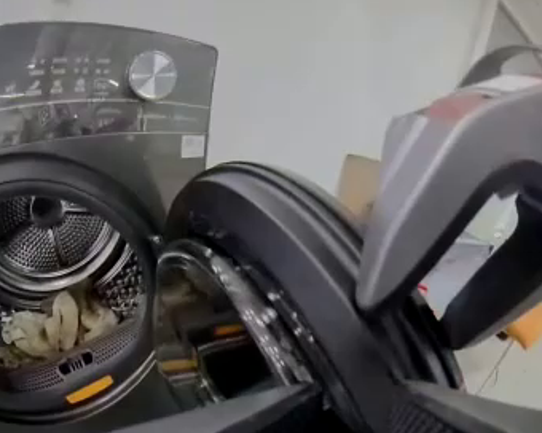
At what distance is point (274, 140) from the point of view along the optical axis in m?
1.06

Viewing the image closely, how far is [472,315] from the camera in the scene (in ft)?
0.27

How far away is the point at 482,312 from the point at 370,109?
1224 millimetres

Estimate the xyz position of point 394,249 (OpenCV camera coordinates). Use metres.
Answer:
(0.041, 0.010, 0.073)

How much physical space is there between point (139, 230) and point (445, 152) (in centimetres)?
40.9

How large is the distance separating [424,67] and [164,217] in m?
1.41

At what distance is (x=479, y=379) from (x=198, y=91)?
1788 mm

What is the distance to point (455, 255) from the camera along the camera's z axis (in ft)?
2.62

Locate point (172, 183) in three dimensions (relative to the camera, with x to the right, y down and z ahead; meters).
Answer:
(-0.154, -0.053, 0.392)

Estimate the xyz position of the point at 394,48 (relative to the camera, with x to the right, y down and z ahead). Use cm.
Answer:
(52.9, -85.7, 99.2)

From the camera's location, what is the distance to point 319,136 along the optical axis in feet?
3.60

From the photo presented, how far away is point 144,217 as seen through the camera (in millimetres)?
375

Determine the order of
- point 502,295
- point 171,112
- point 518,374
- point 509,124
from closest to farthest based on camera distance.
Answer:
point 509,124 < point 502,295 < point 171,112 < point 518,374

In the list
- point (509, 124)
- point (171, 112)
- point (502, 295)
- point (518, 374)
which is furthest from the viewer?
point (518, 374)

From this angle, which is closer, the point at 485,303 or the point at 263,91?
the point at 485,303

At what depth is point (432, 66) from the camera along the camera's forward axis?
1.06m

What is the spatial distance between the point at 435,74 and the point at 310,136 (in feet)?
2.72

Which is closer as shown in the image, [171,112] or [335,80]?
[171,112]

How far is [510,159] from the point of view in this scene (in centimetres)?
4.9

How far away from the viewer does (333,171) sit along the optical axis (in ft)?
3.84

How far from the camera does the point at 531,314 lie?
2.082 feet

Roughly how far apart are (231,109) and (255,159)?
228 millimetres

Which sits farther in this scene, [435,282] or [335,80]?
[335,80]
